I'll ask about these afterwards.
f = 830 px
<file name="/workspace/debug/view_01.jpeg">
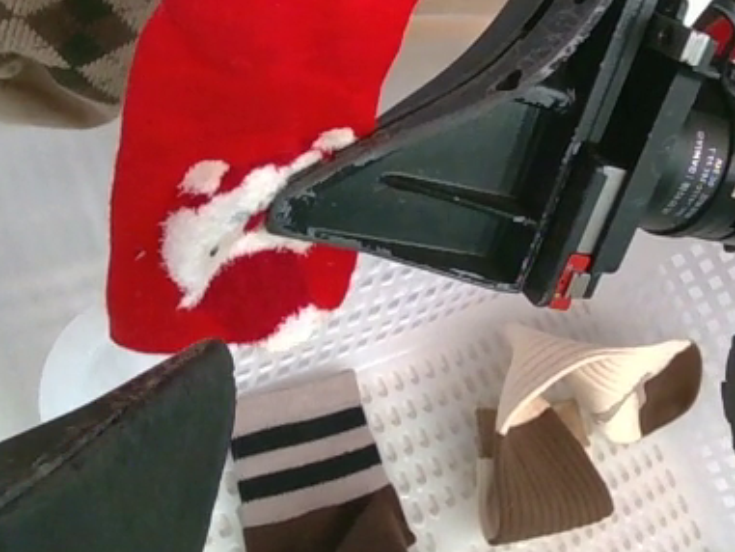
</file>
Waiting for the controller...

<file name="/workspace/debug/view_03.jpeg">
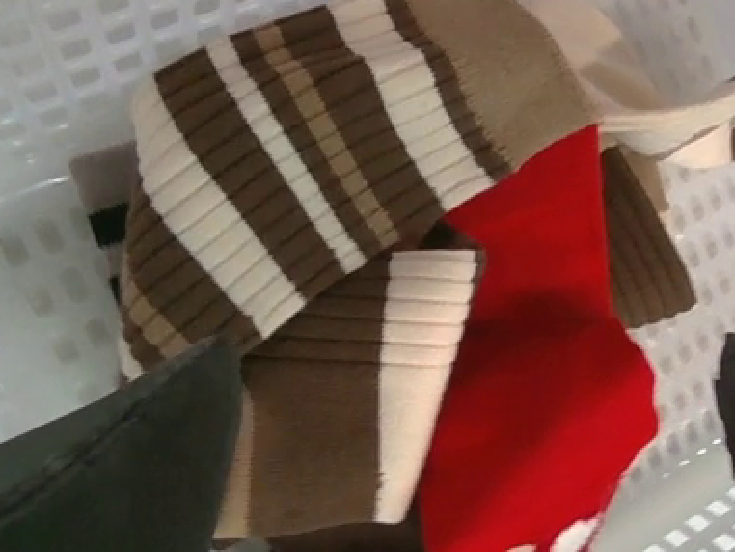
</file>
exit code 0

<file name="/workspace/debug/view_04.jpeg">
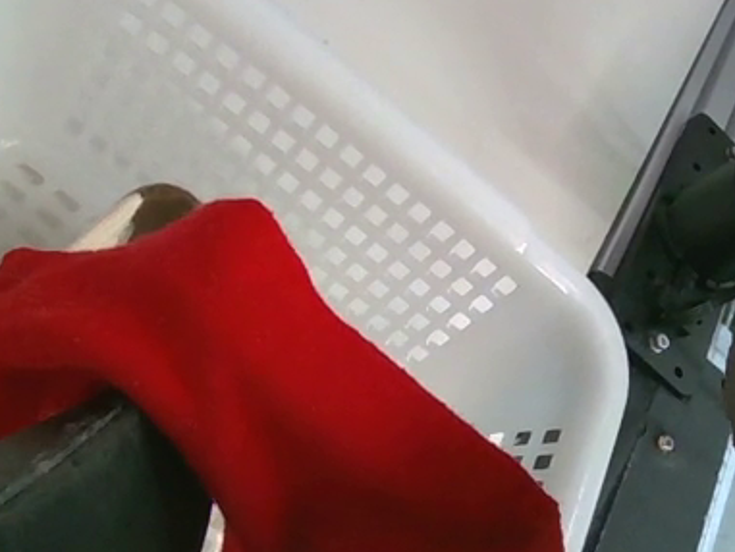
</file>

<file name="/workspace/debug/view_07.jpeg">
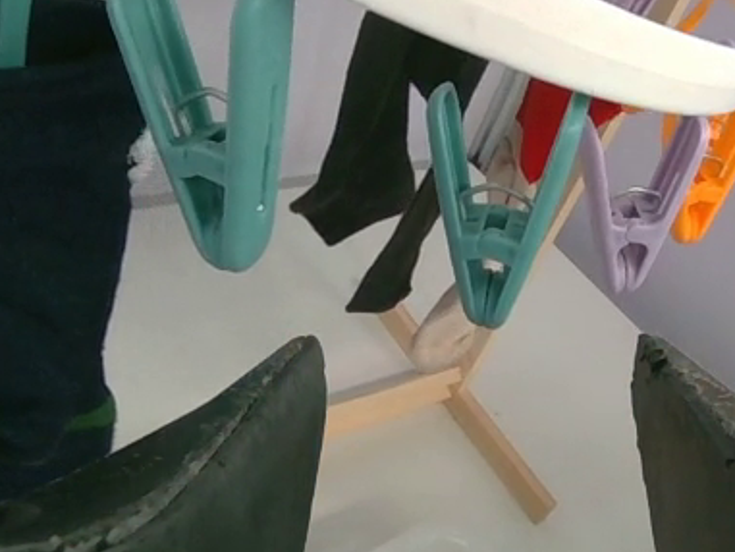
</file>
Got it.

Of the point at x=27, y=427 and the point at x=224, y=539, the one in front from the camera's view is the point at x=224, y=539.
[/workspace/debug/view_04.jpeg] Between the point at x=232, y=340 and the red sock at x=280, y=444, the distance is 1.6 cm.
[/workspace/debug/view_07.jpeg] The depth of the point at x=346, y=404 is 66.4 cm.
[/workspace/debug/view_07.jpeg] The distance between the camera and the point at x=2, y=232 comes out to 22.5 cm.
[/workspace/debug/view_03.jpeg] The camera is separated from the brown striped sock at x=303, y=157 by 21.7 cm.
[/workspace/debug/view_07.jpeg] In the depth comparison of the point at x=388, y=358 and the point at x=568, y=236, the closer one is the point at x=388, y=358.
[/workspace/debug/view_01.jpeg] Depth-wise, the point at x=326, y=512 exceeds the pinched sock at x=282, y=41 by 17.8 cm.
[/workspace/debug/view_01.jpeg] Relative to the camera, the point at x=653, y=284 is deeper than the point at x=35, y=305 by 7.3 cm.
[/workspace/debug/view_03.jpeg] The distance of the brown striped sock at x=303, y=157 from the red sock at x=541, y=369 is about 9.0 cm.
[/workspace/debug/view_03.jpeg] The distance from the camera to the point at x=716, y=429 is 31.5 cm.
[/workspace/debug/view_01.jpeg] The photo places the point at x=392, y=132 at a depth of 24.0 cm.
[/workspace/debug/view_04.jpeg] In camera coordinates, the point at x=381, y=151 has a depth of 28.5 cm.
